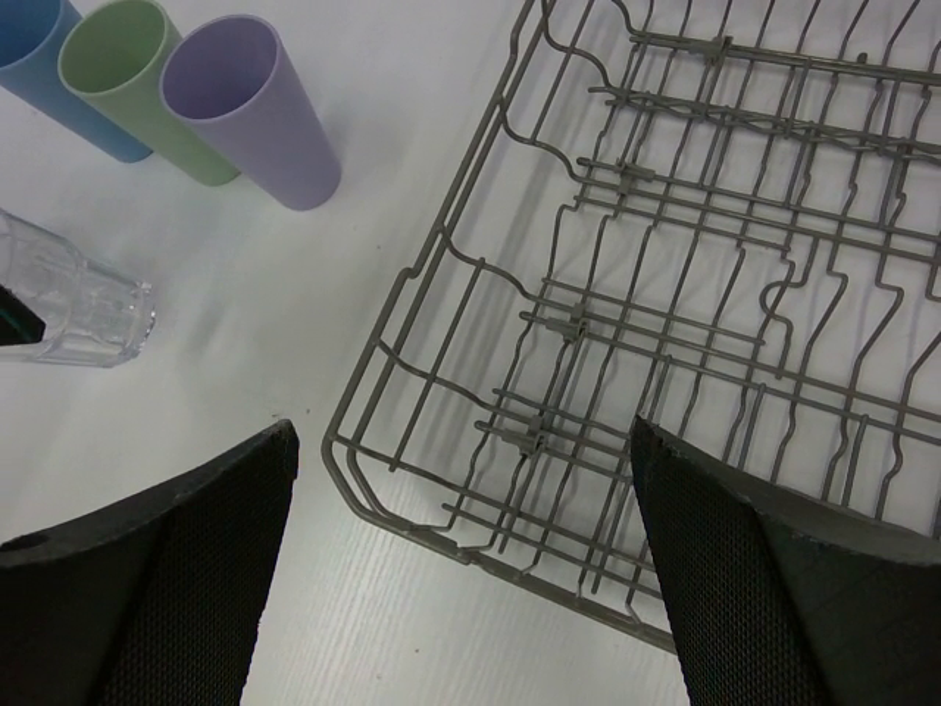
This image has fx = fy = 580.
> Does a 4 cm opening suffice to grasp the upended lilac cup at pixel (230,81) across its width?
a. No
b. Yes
a.
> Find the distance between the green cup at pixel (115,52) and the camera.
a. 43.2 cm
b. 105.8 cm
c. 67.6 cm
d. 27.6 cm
a.
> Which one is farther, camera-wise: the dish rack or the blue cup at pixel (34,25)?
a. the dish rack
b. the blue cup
b.
